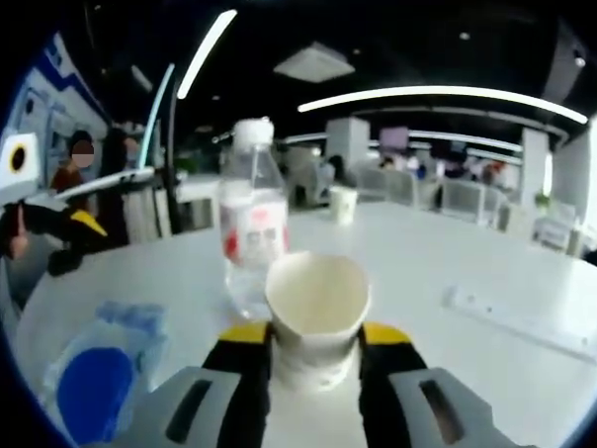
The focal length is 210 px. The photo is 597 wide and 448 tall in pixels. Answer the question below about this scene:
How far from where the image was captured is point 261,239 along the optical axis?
0.523 feet

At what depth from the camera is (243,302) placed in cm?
18.6

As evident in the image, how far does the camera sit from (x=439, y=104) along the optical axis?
11.109 ft

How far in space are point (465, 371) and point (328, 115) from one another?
5894mm

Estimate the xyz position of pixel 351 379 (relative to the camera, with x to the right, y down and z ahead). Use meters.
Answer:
(0.037, 0.112, 0.118)

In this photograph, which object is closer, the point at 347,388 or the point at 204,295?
the point at 347,388

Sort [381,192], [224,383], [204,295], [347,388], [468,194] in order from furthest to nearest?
[381,192] → [468,194] → [204,295] → [347,388] → [224,383]

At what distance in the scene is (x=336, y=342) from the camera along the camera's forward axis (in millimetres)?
79

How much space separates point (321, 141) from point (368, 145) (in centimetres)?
124.8

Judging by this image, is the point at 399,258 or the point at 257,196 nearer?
the point at 257,196

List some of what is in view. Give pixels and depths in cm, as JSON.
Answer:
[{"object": "paper cup", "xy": [317, 304], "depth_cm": 9.2}]

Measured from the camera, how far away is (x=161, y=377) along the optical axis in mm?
102

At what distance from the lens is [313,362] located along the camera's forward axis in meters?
0.087

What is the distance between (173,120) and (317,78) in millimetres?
3337

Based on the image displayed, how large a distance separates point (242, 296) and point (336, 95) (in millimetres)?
4729

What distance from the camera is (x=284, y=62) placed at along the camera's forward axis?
240.5 cm

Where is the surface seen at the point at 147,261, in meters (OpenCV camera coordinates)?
(-0.255, 0.060, 0.283)

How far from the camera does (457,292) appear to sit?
0.208m
